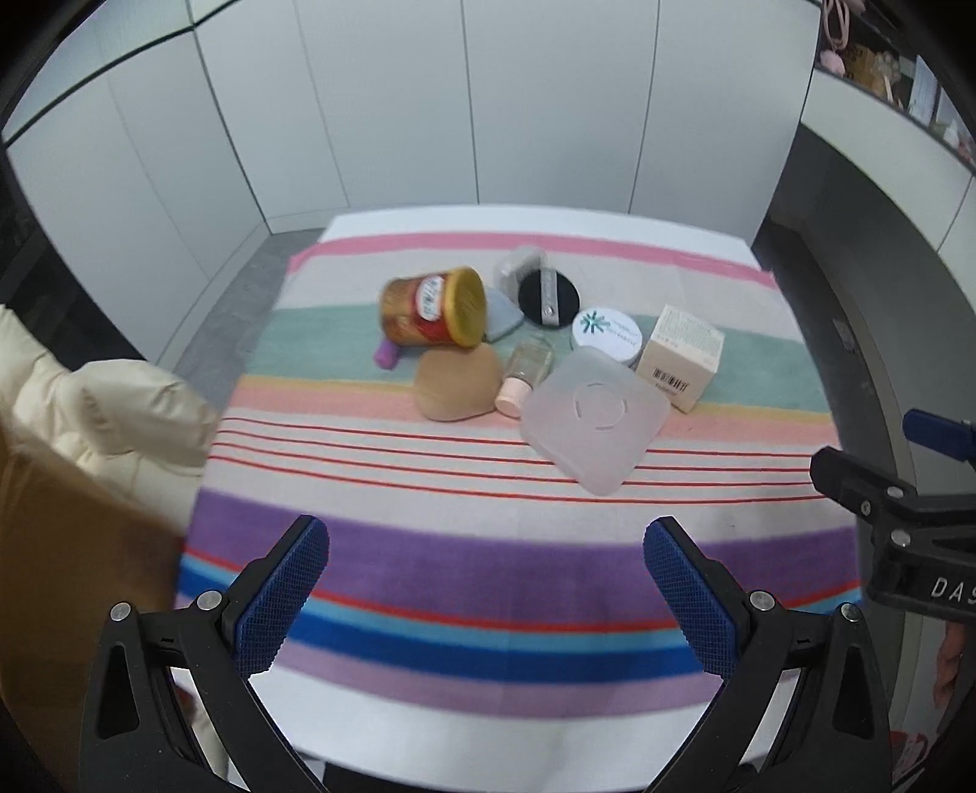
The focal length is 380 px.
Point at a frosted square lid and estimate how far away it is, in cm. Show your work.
Pixel: (595, 416)
Opposite edges: (545, 379), (643, 455)
Size in the image = √((643 − 545)² + (455 − 379)²) = 124 px
Real size ≈ 7.9 cm
Depth = focal length × real size / size in the image = 380 × 7.9 / 124 = 24.2 cm
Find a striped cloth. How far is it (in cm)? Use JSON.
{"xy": [479, 585], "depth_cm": 20.2}
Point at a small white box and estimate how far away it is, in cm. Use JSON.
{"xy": [682, 354], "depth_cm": 21.5}
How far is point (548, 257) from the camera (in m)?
0.341
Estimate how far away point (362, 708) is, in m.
0.163
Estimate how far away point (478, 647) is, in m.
0.183
